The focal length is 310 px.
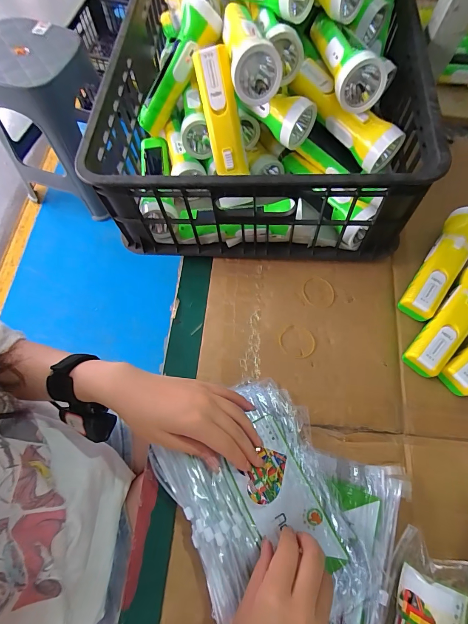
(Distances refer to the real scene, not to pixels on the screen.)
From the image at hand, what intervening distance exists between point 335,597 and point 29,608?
11.27 inches

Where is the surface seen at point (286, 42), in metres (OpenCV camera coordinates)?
(0.063, -0.314, 0.401)

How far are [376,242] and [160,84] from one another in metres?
0.381

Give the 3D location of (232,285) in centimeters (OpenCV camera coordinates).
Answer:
(-0.1, -3.4, 44.4)

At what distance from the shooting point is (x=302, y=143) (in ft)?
1.482

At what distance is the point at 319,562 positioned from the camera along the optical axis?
0.239 metres

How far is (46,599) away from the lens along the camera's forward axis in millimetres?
271

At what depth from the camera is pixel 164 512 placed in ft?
1.053

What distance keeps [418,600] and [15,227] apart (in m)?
1.704

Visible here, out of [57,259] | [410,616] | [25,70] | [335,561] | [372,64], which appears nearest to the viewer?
[410,616]

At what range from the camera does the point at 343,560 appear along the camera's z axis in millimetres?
290

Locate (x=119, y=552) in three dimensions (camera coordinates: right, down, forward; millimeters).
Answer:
(-153, 324, 388)

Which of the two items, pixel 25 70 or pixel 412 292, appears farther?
pixel 25 70

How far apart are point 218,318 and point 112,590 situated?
37.7cm

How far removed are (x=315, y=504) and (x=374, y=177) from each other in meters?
0.348

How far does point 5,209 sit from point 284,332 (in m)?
1.652

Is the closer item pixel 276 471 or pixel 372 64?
pixel 276 471

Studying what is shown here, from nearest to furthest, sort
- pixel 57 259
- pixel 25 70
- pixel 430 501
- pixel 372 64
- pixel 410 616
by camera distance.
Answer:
pixel 410 616, pixel 430 501, pixel 372 64, pixel 25 70, pixel 57 259

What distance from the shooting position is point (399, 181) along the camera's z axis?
327mm

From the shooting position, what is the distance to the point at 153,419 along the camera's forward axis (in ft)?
0.957

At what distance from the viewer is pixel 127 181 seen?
34.9 cm

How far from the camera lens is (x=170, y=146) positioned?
49.2cm

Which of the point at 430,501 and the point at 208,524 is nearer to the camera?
the point at 208,524
